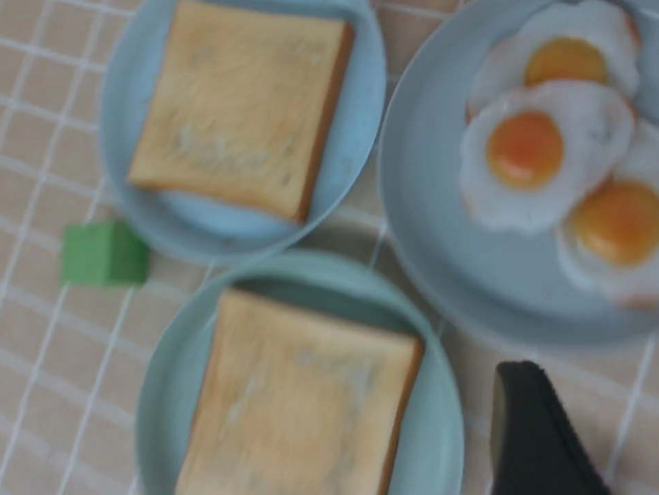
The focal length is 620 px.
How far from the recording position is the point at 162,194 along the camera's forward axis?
1.291ft

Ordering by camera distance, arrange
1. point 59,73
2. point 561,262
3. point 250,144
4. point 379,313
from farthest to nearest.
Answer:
point 59,73
point 250,144
point 379,313
point 561,262

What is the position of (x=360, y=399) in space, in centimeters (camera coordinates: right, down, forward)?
(1.5, 7.7, 31.4)

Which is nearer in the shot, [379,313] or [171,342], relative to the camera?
[379,313]

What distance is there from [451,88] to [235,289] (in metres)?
0.163

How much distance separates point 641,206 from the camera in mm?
287

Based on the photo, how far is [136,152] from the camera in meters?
0.385

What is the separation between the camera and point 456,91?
1.095ft

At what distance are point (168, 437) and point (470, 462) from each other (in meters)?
0.174

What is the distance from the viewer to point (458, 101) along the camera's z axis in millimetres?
333

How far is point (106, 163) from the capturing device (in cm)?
39.5

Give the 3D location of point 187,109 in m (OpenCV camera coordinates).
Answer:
(-0.084, -0.082, 0.377)

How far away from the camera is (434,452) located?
0.313 m

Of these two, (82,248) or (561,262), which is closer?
(561,262)

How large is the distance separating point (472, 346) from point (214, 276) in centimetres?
15.8

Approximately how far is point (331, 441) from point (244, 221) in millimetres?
136

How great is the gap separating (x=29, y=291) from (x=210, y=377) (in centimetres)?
15.9

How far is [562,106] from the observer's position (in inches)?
11.83

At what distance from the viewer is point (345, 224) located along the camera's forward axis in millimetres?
351

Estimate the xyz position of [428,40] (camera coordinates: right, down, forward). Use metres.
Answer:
(0.052, -0.109, 0.329)

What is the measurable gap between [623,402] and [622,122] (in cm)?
13.4

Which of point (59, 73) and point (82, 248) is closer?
point (82, 248)

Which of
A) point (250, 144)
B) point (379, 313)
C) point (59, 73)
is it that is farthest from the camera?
point (59, 73)
